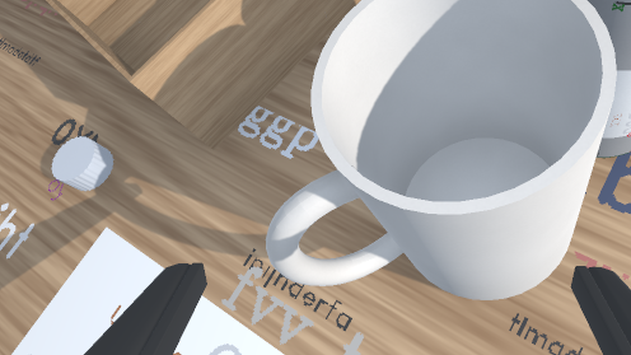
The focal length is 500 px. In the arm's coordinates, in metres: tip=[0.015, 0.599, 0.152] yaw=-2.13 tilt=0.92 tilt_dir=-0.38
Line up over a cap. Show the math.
Cap: pixel (82, 163)
Where the gripper would land, going straight down: (462, 344)
Gap right in the picture ≈ -0.199 m
Gap up in the picture ≈ 0.095 m
Picture right, in the arm's axes = (cos(yaw), sin(yaw)) = (cos(-2.13), sin(-2.13)) = (-0.531, -0.848)
Picture up, in the arm's axes = (-sin(yaw), cos(yaw)) = (0.848, -0.531)
Move = gap right × picture right + gap up × picture up = -0.199 × (-0.531, -0.848) + 0.095 × (0.848, -0.531) = (0.186, 0.118) m
New position = tip + move = (0.015, 0.599) + (0.186, 0.118) = (0.201, 0.717) m
Distance to move = √(0.186² + 0.118²) = 0.220 m
Lined up before the move (within 0.02 m)? 0.220 ≥ 0.02, so no
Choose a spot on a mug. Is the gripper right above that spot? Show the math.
Mug: pixel (457, 127)
Where the gripper would land, going straight down: (462, 344)
Gap right in the picture ≈ 0.005 m
Gap up in the picture ≈ 0.089 m
Picture right, in the arm's axes = (cos(yaw), sin(yaw)) = (cos(-2.13), sin(-2.13)) = (-0.531, -0.848)
Picture up, in the arm's axes = (-sin(yaw), cos(yaw)) = (0.848, -0.531)
Move = gap right × picture right + gap up × picture up = 0.005 × (-0.531, -0.848) + 0.089 × (0.848, -0.531) = (0.073, -0.051) m
New position = tip + move = (0.015, 0.599) + (0.073, -0.051) = (0.088, 0.548) m
Distance to move = √(0.073² + (-0.051)²) = 0.089 m
Lined up (within 0.02 m)? 0.089 ≥ 0.02, so no
